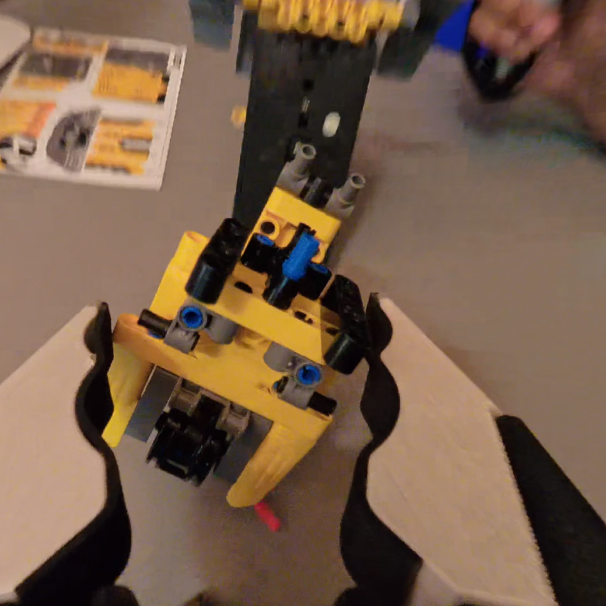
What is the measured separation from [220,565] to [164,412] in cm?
7.9

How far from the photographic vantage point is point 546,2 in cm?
31.5

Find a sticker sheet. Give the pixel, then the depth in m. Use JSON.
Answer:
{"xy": [77, 110], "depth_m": 0.342}

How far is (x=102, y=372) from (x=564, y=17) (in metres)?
0.37

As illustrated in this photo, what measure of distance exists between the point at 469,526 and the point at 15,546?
0.216 ft

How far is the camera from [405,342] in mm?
115

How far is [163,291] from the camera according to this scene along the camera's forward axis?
5.06 inches

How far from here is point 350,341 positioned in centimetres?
11.7

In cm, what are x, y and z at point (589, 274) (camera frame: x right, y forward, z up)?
(18.4, 34.1, 1.4)

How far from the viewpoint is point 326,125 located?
0.807 feet

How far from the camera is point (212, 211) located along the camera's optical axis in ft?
1.00

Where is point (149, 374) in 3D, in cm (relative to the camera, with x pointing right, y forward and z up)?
(-4.7, 13.3, -2.2)

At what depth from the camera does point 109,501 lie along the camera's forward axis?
0.217 ft

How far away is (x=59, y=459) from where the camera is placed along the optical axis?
0.238ft
